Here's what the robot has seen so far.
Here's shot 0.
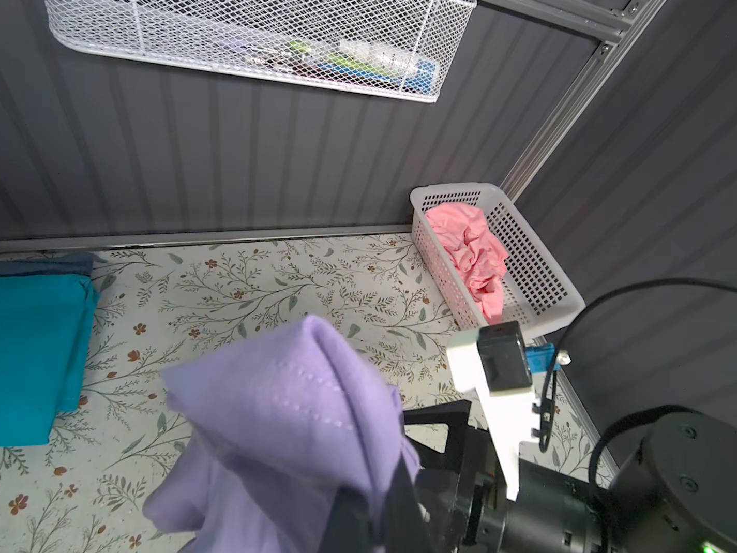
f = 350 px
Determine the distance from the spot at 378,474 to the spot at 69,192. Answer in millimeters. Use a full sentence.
The distance separating the spot at 378,474 and the spot at 69,192 is roughly 661 mm.
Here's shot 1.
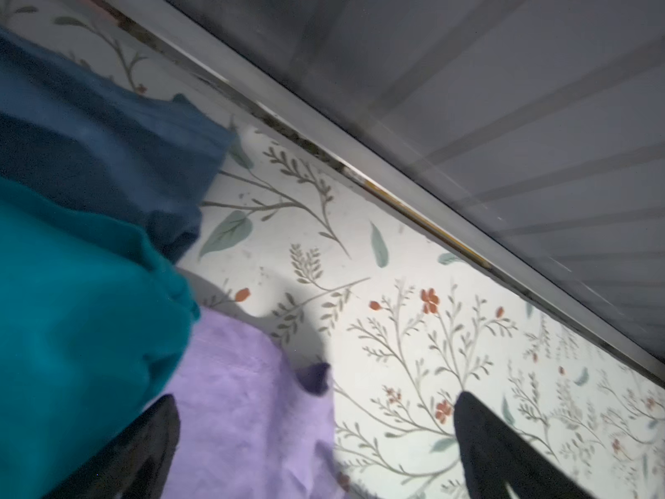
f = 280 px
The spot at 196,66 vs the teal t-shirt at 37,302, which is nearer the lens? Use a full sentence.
Of the teal t-shirt at 37,302 and the spot at 196,66, the one nearer the lens is the teal t-shirt at 37,302.
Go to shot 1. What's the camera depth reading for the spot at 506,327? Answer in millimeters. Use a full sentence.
Along the camera's viewing axis, the spot at 506,327 is 250 mm out.
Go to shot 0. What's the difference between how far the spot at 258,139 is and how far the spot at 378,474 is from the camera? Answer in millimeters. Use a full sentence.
With the spot at 378,474 set to zero depth, the spot at 258,139 sits at 478 mm.
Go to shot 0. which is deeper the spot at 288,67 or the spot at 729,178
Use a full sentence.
Of the spot at 288,67 and the spot at 729,178, the one with the larger depth is the spot at 729,178.
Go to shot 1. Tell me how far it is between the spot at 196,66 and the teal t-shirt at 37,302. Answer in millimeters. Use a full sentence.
The distance separating the spot at 196,66 and the teal t-shirt at 37,302 is roughly 153 mm.
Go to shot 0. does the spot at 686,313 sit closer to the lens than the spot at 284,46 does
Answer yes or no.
No
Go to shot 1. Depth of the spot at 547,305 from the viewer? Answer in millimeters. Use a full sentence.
The spot at 547,305 has a depth from the camera of 305 mm.
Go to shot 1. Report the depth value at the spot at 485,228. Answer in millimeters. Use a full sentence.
The camera sees the spot at 485,228 at a depth of 272 mm.
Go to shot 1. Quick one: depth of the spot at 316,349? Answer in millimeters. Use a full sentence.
In camera coordinates, the spot at 316,349 has a depth of 168 mm.
